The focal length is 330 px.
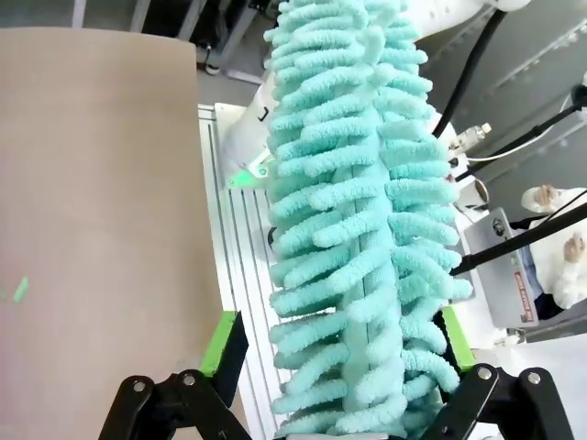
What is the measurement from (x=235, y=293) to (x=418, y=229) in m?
0.549

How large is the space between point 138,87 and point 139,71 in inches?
1.66

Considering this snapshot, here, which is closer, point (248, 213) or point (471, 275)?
point (248, 213)

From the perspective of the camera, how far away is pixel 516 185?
1.812 m

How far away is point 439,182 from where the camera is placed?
12.5 cm

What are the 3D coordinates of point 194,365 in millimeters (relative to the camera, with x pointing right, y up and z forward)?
(-135, -192, 413)

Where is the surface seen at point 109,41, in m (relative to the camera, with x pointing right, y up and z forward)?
(-0.371, 0.370, 0.526)

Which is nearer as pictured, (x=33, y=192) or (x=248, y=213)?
(x=33, y=192)

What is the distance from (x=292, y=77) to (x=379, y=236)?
0.263 ft

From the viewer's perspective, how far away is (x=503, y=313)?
2.562 ft

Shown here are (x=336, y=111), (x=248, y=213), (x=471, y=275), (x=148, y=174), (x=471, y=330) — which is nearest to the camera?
(x=336, y=111)

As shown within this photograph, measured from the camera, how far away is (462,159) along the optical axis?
3.519 feet

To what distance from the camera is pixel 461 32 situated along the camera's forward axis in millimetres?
1925

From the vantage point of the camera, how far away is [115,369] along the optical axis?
355mm

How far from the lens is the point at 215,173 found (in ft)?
2.315

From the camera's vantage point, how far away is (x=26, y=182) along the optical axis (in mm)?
368

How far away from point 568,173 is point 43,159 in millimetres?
2357

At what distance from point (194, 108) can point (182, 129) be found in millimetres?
60

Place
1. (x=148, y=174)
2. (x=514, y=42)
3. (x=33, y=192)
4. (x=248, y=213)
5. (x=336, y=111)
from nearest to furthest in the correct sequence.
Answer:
1. (x=336, y=111)
2. (x=33, y=192)
3. (x=148, y=174)
4. (x=248, y=213)
5. (x=514, y=42)

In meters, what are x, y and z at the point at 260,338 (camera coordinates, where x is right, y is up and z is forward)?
(-0.063, -0.221, 0.619)

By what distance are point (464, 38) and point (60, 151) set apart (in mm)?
2545

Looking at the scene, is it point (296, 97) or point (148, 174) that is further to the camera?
point (148, 174)

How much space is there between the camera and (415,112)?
13.0cm
